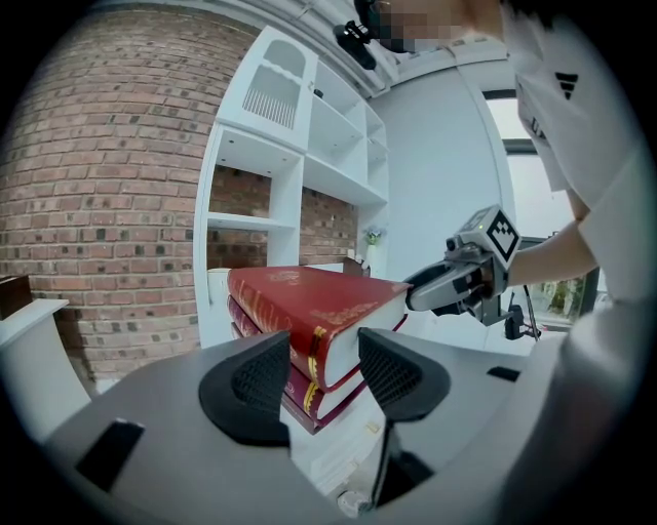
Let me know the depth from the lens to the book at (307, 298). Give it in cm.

12.2cm

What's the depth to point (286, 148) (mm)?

429mm

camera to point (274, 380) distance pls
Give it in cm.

7.2cm

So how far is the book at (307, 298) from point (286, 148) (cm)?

51.0cm

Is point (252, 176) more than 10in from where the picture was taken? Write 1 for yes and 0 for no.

1

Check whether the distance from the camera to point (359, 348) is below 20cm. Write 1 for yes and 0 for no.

1

